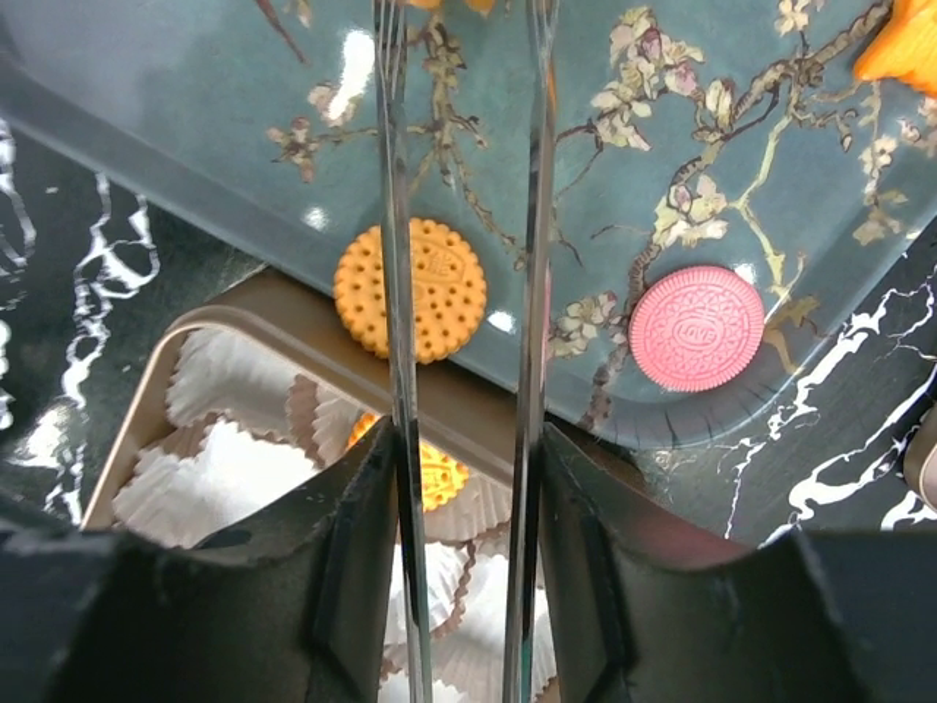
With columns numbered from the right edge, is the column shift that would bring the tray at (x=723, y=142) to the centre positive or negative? positive
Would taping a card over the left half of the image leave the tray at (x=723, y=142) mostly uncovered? yes
